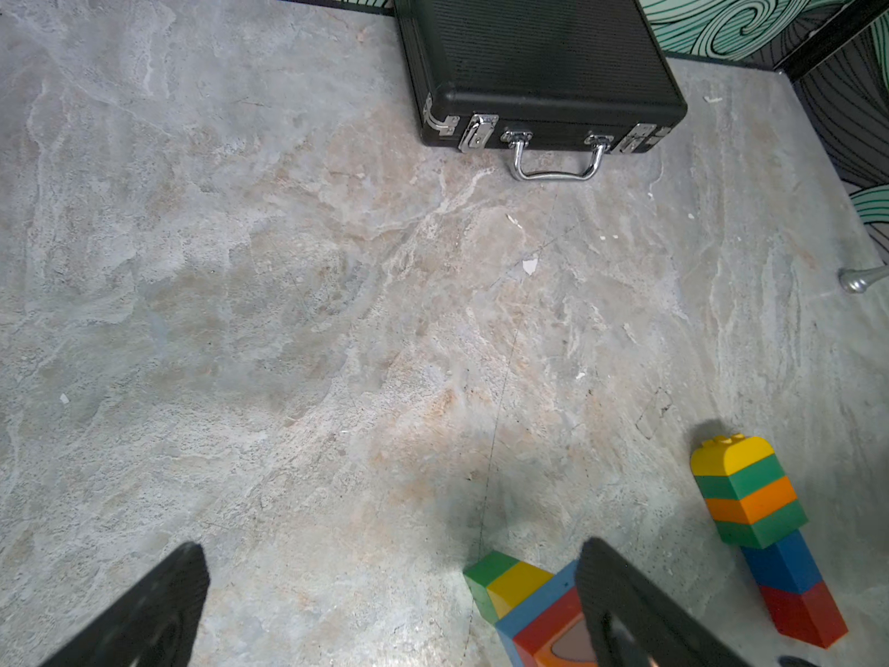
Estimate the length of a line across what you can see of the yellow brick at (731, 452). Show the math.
True size: about 6.7 cm
Edge pixels: (691, 469), (763, 439)
Size in pixels = sqrt((763 - 691)^2 + (469 - 439)^2) = 78 px
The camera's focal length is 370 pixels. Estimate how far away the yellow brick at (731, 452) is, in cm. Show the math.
Depth = focal length * true size / size in pixels = 370 * 6.7 / 78 = 31.8 cm
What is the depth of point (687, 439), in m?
0.363
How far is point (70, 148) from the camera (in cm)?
31.2
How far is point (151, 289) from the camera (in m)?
0.294
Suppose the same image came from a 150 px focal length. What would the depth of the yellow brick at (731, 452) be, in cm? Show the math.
Depth = focal length * true size / size in pixels = 150 * 6.7 / 78 = 12.9 cm
